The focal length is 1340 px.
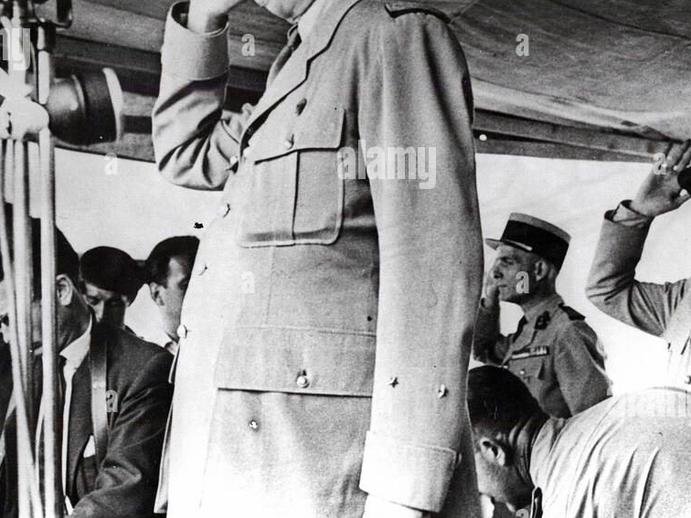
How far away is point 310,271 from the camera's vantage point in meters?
3.30

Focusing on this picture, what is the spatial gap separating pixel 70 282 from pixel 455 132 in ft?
3.47

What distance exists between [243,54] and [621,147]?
1.05 meters

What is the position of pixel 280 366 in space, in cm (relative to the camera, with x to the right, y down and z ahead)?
(-16, 26, 326)

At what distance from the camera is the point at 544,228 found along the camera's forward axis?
11.6 ft

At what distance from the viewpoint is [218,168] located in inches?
137

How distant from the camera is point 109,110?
11.5 ft

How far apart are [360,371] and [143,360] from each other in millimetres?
581

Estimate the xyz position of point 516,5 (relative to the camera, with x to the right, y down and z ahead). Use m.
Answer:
(0.46, -0.68, 3.57)

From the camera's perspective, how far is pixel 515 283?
138 inches

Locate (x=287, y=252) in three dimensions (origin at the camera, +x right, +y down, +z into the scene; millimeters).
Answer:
(-142, -16, 3312)

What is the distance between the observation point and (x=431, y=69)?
11.2 ft

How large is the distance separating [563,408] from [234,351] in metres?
0.88

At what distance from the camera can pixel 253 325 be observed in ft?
10.8

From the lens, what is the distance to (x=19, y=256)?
11.4 feet

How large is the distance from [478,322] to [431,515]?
524 millimetres

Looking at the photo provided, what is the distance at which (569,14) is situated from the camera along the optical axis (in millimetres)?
3593

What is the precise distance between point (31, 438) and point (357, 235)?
38.5 inches
